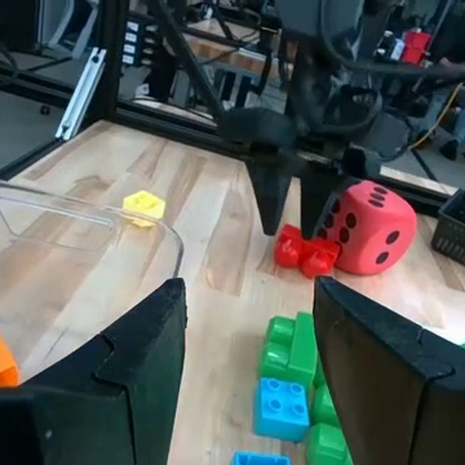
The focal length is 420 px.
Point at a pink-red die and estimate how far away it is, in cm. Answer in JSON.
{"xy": [370, 224], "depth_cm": 42.5}
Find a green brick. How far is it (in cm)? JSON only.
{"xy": [332, 443], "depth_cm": 26.2}
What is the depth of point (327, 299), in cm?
9.3
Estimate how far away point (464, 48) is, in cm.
342.5
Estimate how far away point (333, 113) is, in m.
0.36
